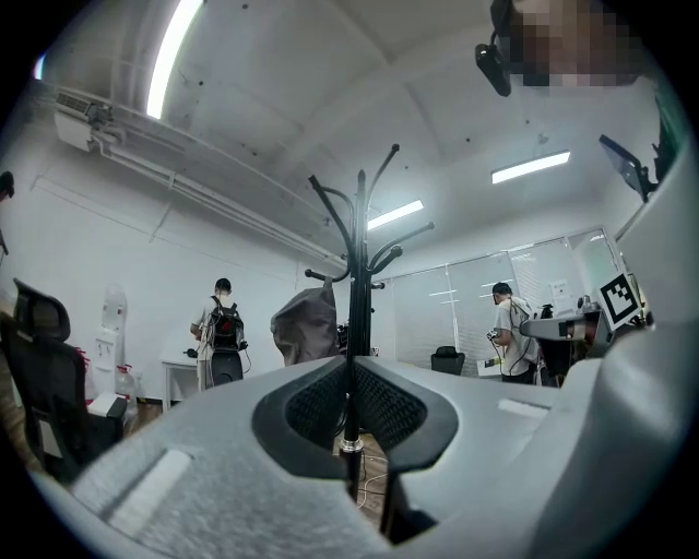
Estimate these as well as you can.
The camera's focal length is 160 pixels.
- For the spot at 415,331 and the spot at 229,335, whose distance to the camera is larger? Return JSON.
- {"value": "spot at 415,331"}
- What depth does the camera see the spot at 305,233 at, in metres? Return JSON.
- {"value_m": 3.30}
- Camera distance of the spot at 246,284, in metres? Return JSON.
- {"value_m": 2.48}
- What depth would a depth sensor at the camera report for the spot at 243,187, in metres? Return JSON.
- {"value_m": 2.37}
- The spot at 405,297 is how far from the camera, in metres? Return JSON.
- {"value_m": 3.14}
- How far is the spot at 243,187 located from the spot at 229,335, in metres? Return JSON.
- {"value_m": 2.47}
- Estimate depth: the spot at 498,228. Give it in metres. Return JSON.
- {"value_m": 2.36}
